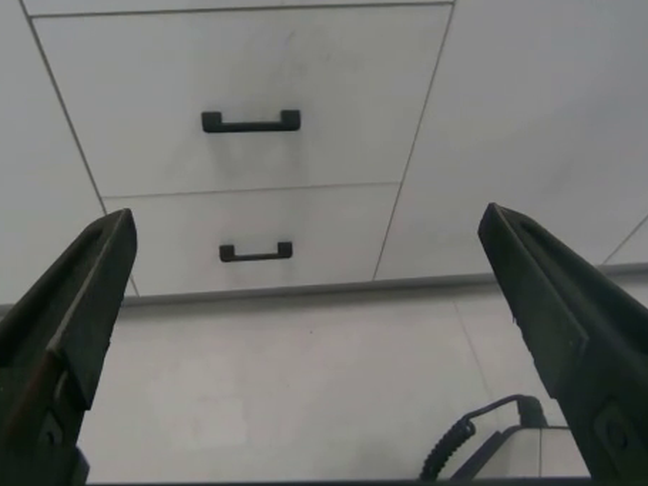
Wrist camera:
Input: depth check: the spot at x=390, y=181 beyond the spot at x=605, y=33? True or false?
Output: True
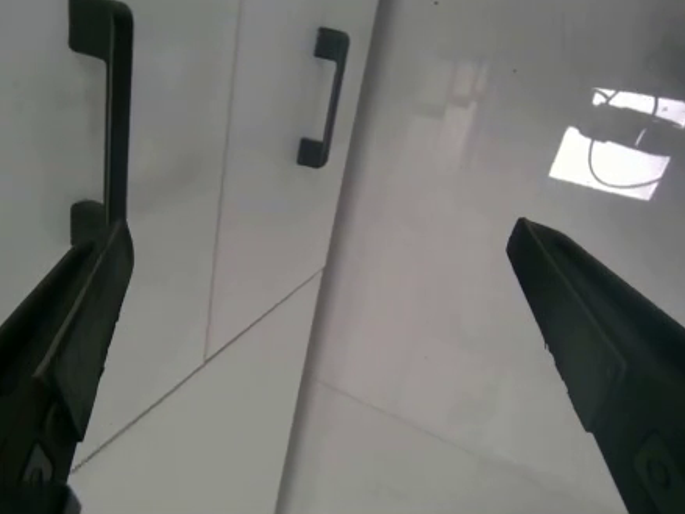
Input: depth check: the spot at x=256, y=85 beyond the spot at x=147, y=128? True or false?
Output: True
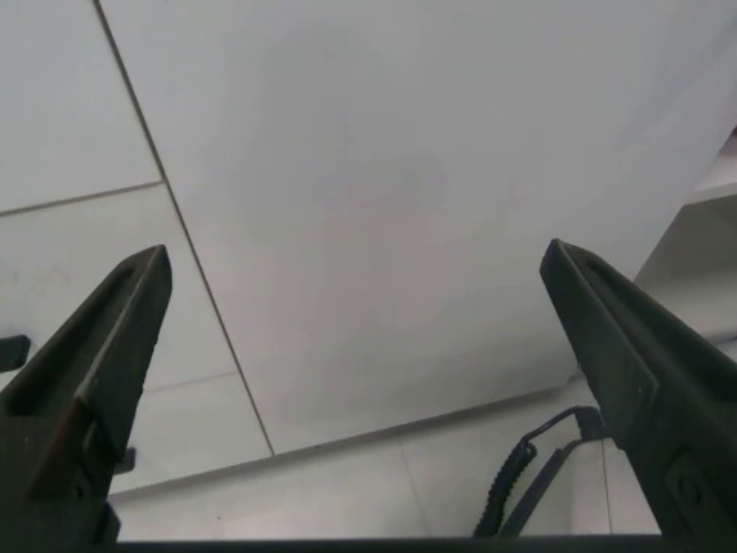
Input: depth check: the spot at x=271, y=355 beyond the spot at x=533, y=26? True or false?
Output: True
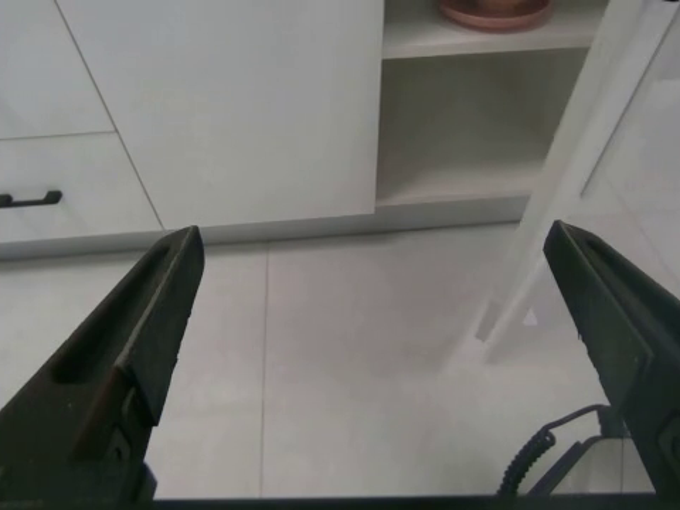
Input: depth check: the spot at x=404, y=206 beyond the spot at x=63, y=156? True or false?
Output: True
